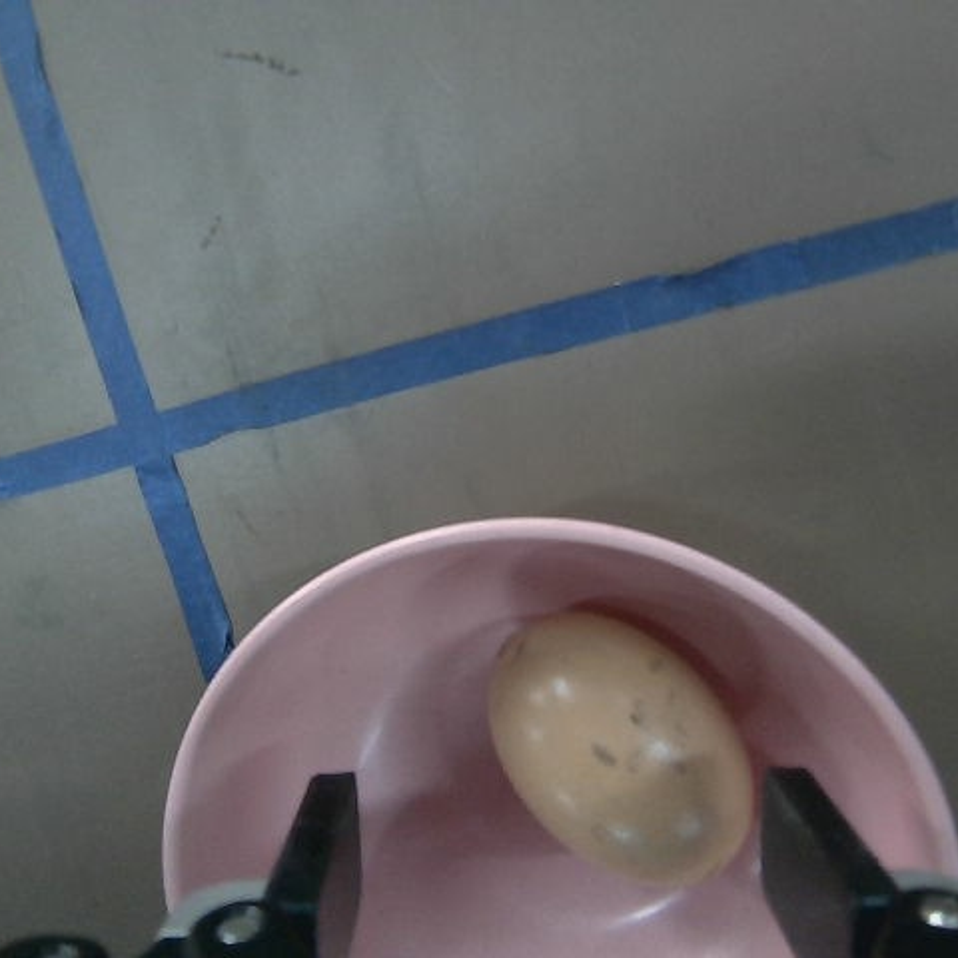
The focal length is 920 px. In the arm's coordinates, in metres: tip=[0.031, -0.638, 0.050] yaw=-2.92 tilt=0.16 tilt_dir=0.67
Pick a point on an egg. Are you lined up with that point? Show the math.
Egg: pixel (619, 747)
Going straight down, the gripper lands at: (560, 780)
Error right in the image ~ 0.011 m
Error up in the image ~ 0.008 m
Image right, in the arm's axes = (cos(yaw), sin(yaw)) = (cos(-2.92), sin(-2.92)) = (-0.976, -0.220)
Image up, in the arm's axes = (-sin(yaw), cos(yaw)) = (0.220, -0.976)
Move = error right * image right + error up * image up = 0.011 * (-0.976, -0.220) + 0.008 * (0.220, -0.976) = (-0.009, -0.010) m
Target = tip + move = (0.031, -0.638) + (-0.009, -0.010) = (0.022, -0.648) m
Distance to move = sqrt((-0.009)**2 + (-0.010)**2) = 0.013 m
Lined up (within 0.02 m)? 0.013 < 0.02, so yes
